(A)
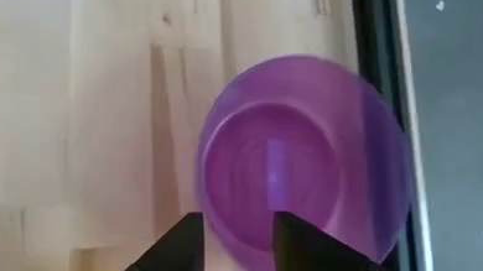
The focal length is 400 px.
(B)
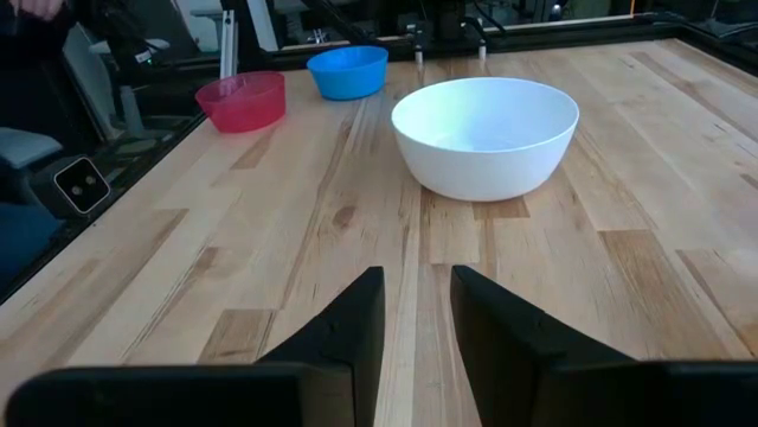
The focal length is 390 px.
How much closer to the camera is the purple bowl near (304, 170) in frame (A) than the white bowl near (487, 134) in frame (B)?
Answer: 0.150m
